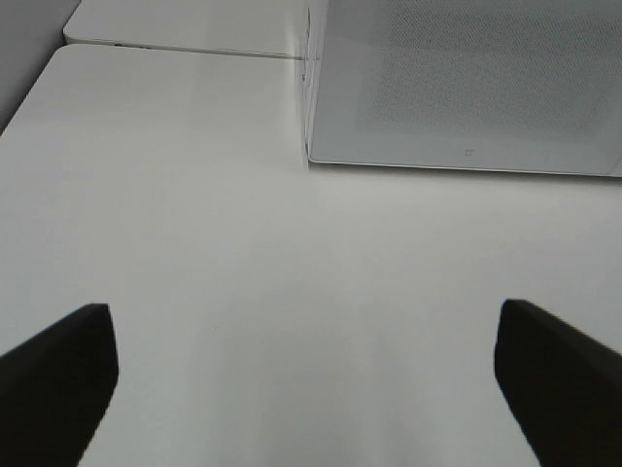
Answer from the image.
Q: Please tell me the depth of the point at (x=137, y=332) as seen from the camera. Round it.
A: 38 cm
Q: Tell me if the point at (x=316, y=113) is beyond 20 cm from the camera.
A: yes
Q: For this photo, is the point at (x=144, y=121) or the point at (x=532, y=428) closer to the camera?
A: the point at (x=532, y=428)
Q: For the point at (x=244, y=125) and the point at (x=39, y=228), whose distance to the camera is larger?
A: the point at (x=244, y=125)
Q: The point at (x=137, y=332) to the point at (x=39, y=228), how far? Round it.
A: 15 cm
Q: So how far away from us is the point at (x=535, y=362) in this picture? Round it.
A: 10 cm
